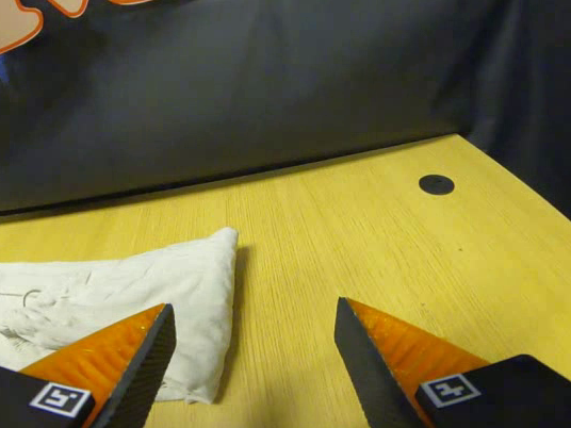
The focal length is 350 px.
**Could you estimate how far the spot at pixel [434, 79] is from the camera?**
It's 19.6 inches away.

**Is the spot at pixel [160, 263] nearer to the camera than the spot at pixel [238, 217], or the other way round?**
The spot at pixel [160, 263] sits closer.

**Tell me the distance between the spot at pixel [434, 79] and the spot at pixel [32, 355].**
The distance is about 28.6 inches.

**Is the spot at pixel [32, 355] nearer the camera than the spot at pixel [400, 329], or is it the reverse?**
The spot at pixel [400, 329], it seems.

